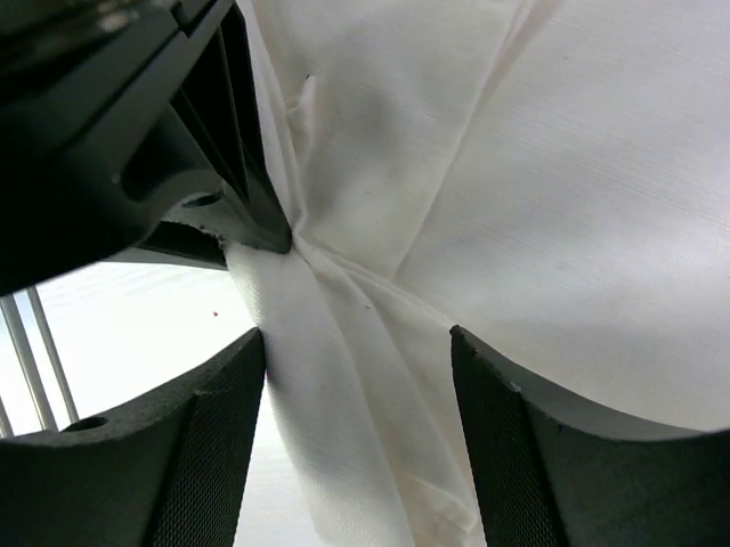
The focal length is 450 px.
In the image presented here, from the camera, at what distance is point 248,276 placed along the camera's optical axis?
0.521 ft

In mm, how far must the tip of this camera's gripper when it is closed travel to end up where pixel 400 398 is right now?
34

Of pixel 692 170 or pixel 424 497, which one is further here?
pixel 424 497

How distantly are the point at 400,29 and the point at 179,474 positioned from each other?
0.477 ft

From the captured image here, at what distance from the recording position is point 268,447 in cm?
19.0

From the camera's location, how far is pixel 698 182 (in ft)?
0.44

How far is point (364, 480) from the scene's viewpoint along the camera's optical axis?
0.16 metres

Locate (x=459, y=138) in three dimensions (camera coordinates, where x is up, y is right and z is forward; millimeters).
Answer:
(46, 32, 150)

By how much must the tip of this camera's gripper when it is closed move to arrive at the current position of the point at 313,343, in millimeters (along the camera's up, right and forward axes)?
(-4, -16, 11)

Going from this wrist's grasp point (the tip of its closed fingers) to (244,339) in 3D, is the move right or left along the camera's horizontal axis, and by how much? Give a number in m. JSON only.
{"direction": "left", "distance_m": 0.034}

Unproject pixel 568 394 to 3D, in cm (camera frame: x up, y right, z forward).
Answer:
(-2.4, 4.2, 9.0)

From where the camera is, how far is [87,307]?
0.20 metres

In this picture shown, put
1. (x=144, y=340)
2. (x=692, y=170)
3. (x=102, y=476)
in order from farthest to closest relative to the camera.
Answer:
(x=144, y=340) > (x=692, y=170) > (x=102, y=476)

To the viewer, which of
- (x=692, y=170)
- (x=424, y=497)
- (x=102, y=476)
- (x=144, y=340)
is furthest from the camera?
(x=144, y=340)

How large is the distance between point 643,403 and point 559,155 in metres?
0.09

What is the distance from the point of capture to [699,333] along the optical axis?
0.464 ft

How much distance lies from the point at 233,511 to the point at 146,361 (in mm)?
112

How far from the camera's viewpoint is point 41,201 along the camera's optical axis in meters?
0.05

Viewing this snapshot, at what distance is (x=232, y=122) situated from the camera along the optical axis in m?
0.12

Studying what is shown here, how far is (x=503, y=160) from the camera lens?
0.15 m

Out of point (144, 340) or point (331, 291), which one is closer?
point (331, 291)

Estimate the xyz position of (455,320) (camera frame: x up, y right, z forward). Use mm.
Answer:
(-17, 33, 161)

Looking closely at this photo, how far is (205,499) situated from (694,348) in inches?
5.91

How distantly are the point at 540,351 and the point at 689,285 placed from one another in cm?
5.0

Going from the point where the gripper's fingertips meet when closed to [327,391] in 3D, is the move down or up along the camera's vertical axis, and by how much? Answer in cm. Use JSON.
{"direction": "down", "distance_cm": 2.1}

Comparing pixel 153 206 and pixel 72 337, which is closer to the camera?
pixel 153 206

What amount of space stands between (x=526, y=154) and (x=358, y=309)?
79 mm
